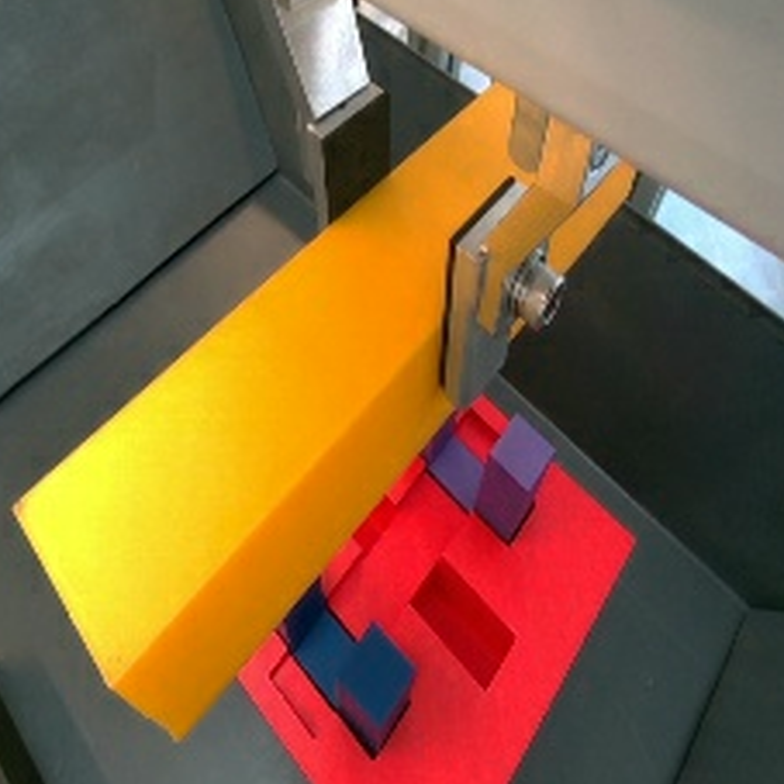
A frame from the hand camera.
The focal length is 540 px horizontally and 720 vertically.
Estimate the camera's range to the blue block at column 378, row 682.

About 276 millimetres.

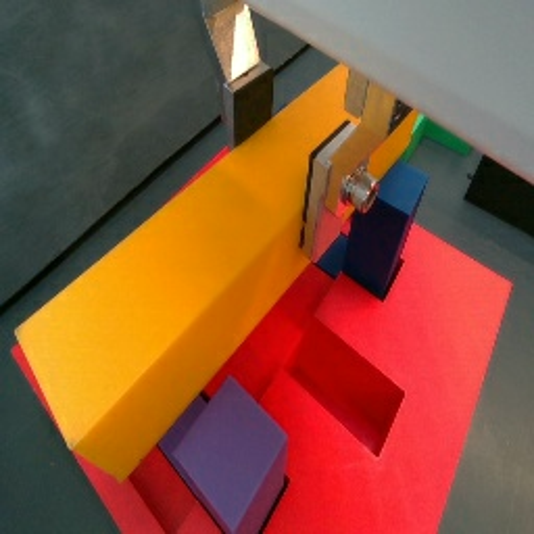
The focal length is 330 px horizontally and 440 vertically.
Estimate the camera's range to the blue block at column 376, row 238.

About 191 millimetres.

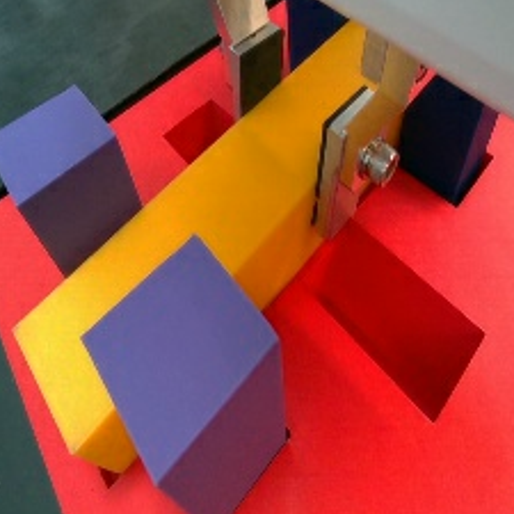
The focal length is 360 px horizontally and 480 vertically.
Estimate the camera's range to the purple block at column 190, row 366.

About 71 millimetres.

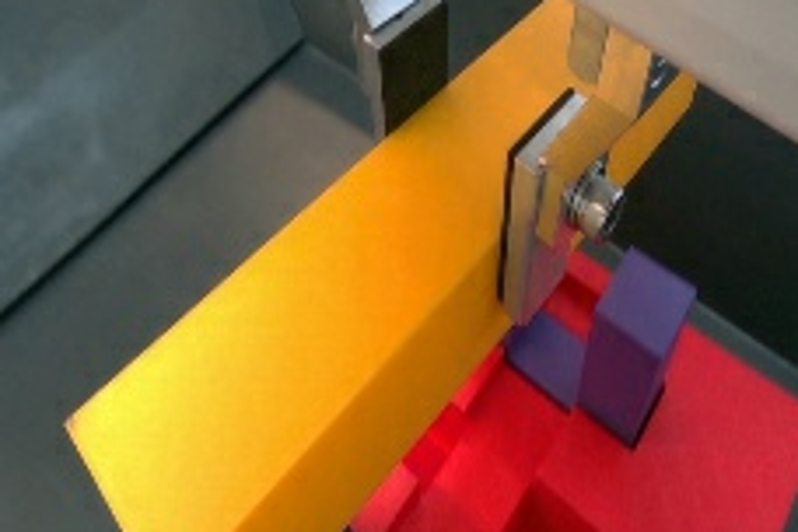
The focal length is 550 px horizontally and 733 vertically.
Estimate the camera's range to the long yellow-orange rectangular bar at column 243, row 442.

About 97 millimetres.

